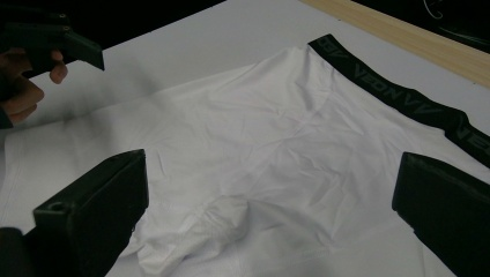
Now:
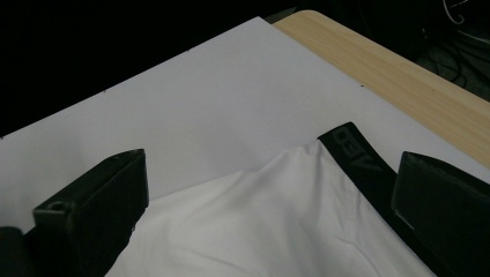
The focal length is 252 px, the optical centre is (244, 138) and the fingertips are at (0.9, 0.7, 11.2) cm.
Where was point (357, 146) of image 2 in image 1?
[333, 46]
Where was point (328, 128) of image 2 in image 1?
[315, 37]
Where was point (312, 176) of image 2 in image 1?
[303, 62]
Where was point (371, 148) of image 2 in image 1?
[342, 46]
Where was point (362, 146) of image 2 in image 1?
[336, 46]
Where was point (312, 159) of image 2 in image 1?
[303, 54]
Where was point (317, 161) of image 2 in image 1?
[306, 54]
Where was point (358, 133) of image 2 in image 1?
[335, 40]
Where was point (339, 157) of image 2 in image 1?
[321, 52]
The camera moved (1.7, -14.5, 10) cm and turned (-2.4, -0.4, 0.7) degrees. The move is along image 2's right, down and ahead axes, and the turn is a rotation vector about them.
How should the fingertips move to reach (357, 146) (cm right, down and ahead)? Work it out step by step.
In image 1: (333, 46)
Lens distortion: small
Corrected for the turn = (333, 46) rotated by (2.4, 0.4, -0.7) degrees = (335, 32)
Shift in y = 32 − 146 = -114 px
Pixels from centre = 32 − 138 = -106 px
Depth = (focal length × move down − pixels from centre × move ahead) / shift = (252 × (-14.5) − (-106) × 10) / (-114) = (-3654 − (-1060)) / (-114) = -2594 / (-114) = 22.8 cm
Right of the camera = (x − centre x) × depth / focal length = (357 − 244) × 22.8 / 252 = 10.2 cm
Down from the camera = (y − centre y) × depth / focal length = (146 − 138) × 22.8 / 252 = 0.7 cm
From the fingertips = (right, down, depth) − fingertips = (10.2, 0.7, 22.8) − (0.9, 0.7, 11.2) = (9.3, 0.0, 11.6) cm
Would closing now pinch that exact spot? no
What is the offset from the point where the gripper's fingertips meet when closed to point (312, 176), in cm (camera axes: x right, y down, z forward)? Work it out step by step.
In image 1: (303, 62)
Lens distortion: small
Corrected for the turn = (303, 62) rotated by (2.4, 0.4, -0.7) degrees = (305, 49)
Shift in y = 49 − 176 = -127 px
Pixels from centre = 49 − 138 = -89 px
Depth = (focal length × move down − pixels from centre × move ahead) / shift = (252 × (-14.5) − (-89) × 10) / (-127) = (-3654 − (-890)) / (-127) = -2764 / (-127) = 21.8 cm
Right of the camera = (x − centre x) × depth / focal length = (312 − 244) × 21.8 / 252 = 5.9 cm
Down from the camera = (y − centre y) × depth / focal length = (176 − 138) × 21.8 / 252 = 3.3 cm
From the fingertips = (right, down, depth) − fingertips = (5.9, 3.3, 21.8) − (0.9, 0.7, 11.2) = (5.0, 2.6, 10.6) cm
Would closing now pinch that exact spot? no
